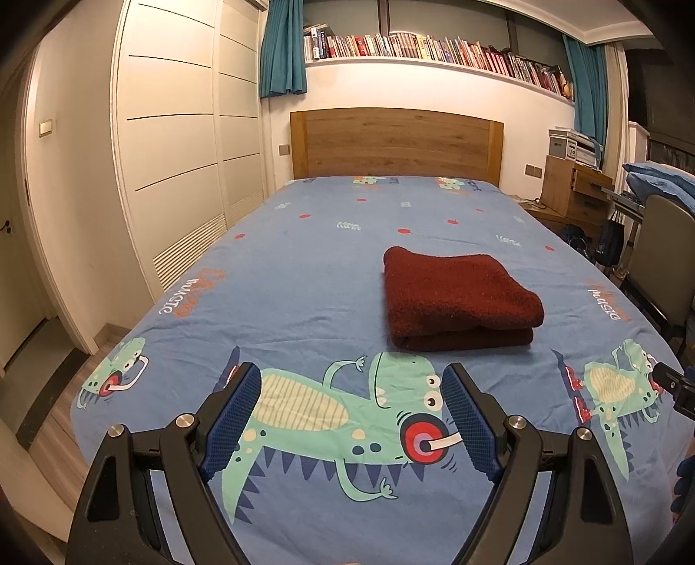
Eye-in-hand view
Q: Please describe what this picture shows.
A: The picture shows a bedroom in which a folded dark red fabric item lies on a bed with a blue cartoon-print sheet, with two black gripper fingers in the foreground.
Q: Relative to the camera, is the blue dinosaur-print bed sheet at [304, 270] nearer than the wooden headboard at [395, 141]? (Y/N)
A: Y.
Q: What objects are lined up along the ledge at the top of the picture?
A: A row of books
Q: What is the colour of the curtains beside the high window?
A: Teal
